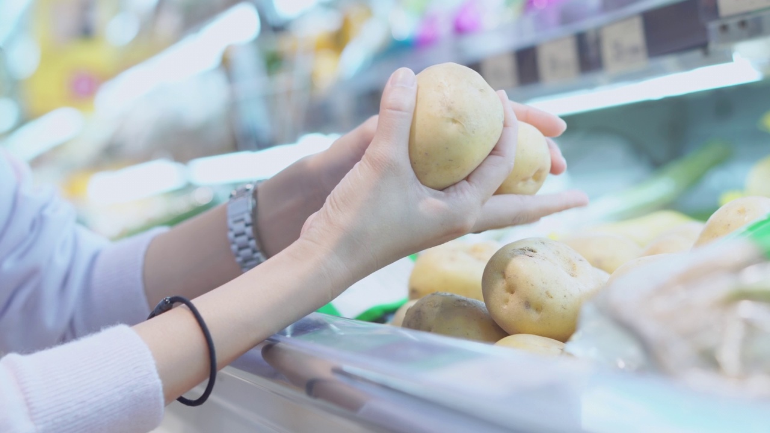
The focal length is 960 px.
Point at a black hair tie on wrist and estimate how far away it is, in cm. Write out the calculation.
Position in the image: (209, 341)
Endpoints: (175, 296), (208, 397)
Span in pixels = √((208 - 175)² + (397 - 296)²) = 106 px
True span ≈ 6.8 cm
Distance from the camera = focal length × true span / span in pixels = 960 × 6.8 / 106 = 61.6 cm
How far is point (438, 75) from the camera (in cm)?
61.4
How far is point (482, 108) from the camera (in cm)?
61.0
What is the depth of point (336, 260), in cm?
59.5
